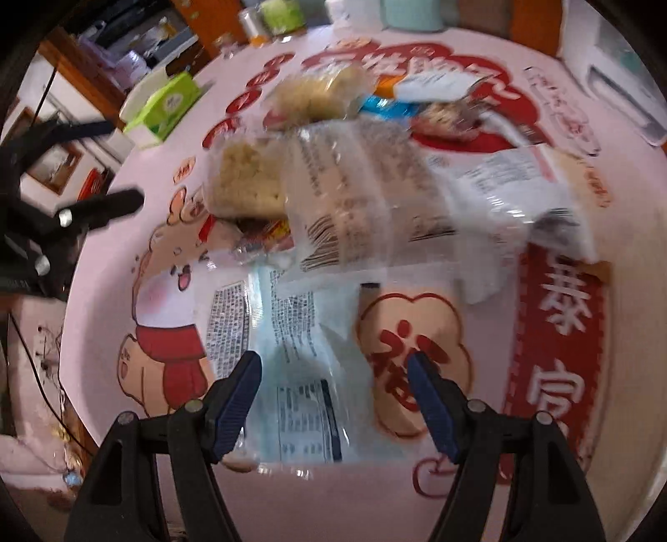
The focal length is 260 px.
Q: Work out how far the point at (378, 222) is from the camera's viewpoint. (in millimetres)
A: ~108 mm.
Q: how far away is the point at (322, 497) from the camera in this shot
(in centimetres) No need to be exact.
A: ~13 cm.
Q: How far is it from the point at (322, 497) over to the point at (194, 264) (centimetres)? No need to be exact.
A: ~21 cm.
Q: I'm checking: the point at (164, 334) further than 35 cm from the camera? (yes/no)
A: No.
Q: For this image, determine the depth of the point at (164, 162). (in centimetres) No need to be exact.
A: ~28 cm.
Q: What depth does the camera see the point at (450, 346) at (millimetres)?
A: ~142 mm.
